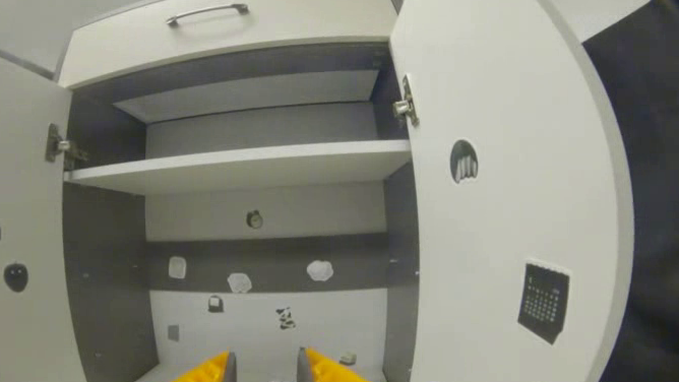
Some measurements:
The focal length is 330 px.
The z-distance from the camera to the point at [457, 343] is 9.1 inches.
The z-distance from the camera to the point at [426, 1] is 9.4 inches.
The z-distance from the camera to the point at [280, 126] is 25.6 inches.
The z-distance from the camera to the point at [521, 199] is 6.5 inches.
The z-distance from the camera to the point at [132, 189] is 19.8 inches.
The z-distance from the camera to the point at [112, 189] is 18.8 inches.
